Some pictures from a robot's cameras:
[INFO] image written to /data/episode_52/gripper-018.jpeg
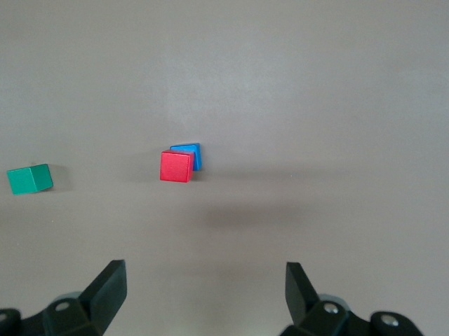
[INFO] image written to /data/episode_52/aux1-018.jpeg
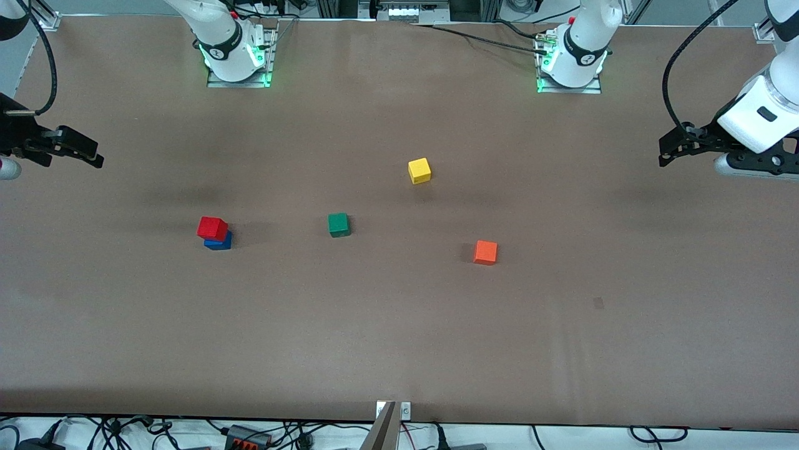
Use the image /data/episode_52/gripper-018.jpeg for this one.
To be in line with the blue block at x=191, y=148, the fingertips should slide 0.051 m to the left.
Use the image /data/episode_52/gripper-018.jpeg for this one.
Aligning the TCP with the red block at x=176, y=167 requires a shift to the left.
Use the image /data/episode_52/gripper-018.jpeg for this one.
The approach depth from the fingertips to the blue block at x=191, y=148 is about 0.349 m.
